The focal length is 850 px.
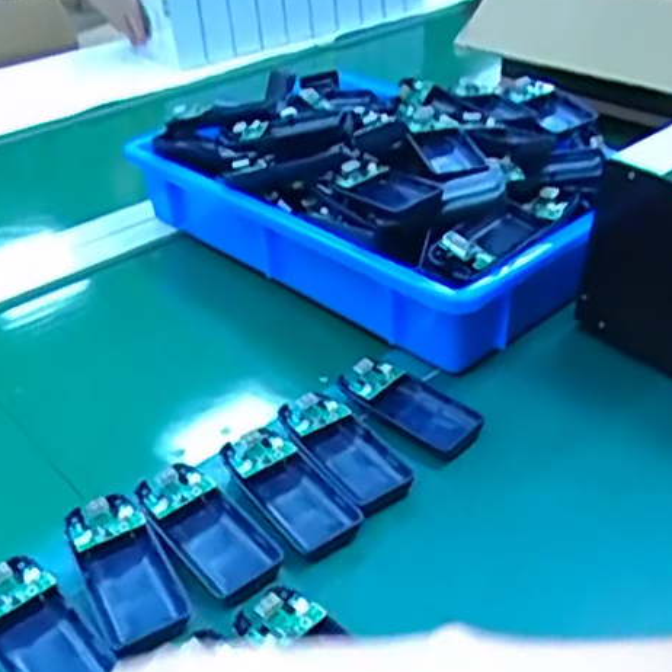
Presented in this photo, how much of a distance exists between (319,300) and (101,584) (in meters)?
0.305

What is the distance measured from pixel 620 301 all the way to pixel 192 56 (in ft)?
2.818

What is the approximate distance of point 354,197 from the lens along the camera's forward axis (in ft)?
2.125

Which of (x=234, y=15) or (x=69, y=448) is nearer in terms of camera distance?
(x=69, y=448)

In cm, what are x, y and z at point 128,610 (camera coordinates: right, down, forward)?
(-11.3, 14.9, 46.6)

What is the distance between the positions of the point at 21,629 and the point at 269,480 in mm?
161

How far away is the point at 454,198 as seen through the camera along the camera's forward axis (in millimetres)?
614

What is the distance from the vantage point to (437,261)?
595 millimetres

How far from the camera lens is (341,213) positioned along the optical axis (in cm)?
66.7

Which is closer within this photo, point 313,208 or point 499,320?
point 499,320

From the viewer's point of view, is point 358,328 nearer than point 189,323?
Yes

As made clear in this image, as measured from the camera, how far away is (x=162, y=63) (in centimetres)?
127.0

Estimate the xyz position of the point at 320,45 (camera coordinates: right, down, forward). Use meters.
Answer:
(-0.024, -0.457, 1.329)

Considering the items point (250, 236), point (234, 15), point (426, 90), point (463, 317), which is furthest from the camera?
point (234, 15)

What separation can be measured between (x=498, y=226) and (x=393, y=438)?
19.5cm

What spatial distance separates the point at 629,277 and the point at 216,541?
1.099ft

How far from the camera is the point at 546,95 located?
78.3cm

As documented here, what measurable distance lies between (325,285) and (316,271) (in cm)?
1.4

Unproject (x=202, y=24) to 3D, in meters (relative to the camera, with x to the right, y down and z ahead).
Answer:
(-0.197, -0.462, 1.252)

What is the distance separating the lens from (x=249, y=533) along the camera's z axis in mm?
497

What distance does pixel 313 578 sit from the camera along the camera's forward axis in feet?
1.637

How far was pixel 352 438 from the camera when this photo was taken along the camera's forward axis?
56.0 centimetres

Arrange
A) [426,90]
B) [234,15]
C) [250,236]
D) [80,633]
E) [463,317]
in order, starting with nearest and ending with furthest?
[80,633] → [463,317] → [250,236] → [426,90] → [234,15]
